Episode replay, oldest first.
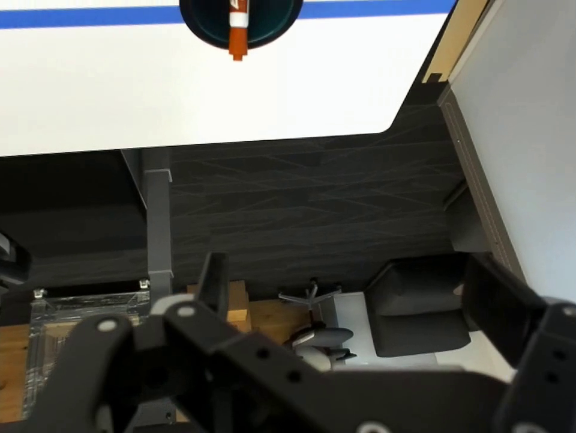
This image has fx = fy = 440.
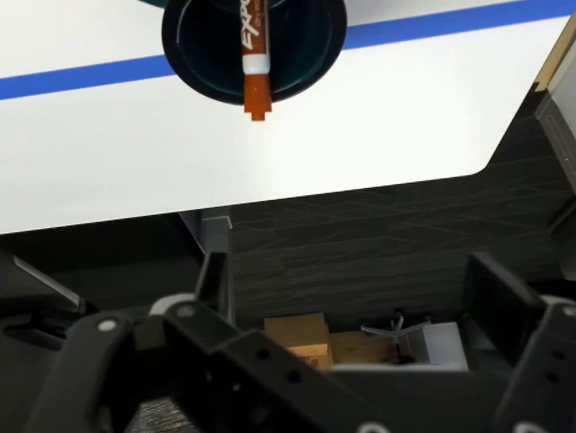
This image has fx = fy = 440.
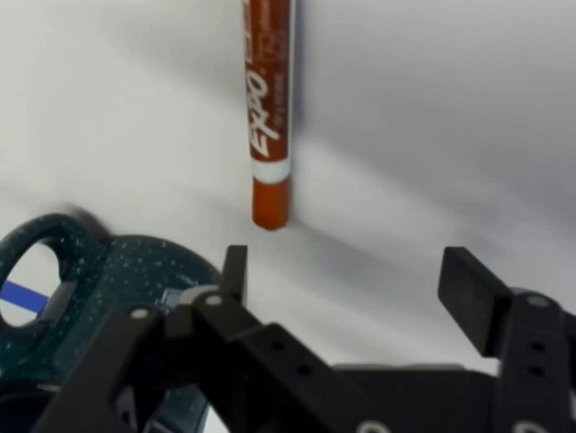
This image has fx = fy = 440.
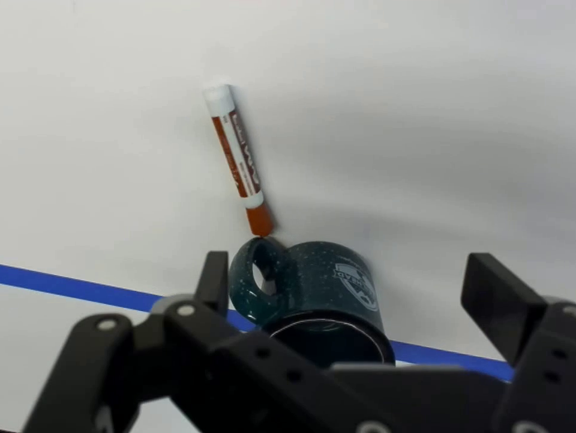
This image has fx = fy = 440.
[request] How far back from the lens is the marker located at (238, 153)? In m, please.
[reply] 0.32 m
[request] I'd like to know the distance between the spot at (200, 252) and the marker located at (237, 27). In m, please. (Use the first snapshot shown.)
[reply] 3.19 m
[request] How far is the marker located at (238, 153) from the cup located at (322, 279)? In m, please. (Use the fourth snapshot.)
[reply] 0.11 m
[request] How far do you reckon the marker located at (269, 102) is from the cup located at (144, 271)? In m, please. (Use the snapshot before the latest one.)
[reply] 0.10 m
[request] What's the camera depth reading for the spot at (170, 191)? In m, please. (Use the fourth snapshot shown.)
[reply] 0.35 m
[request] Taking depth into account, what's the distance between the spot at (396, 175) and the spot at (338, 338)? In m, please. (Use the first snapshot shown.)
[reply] 2.41 m
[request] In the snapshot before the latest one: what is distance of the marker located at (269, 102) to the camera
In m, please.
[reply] 0.16 m
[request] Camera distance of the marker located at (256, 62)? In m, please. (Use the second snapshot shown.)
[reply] 0.26 m
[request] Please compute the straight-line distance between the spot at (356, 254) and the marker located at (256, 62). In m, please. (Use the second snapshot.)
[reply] 2.75 m
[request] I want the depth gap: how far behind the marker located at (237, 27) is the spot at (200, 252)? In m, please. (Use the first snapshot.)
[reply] 3.09 m
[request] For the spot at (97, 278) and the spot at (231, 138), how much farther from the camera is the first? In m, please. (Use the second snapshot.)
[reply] 0.69 m
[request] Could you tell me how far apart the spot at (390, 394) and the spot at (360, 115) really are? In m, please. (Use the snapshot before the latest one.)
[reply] 0.11 m
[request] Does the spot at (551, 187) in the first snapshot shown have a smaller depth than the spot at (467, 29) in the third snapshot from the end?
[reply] no
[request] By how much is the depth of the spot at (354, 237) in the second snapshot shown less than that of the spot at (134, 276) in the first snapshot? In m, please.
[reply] 1.24 m
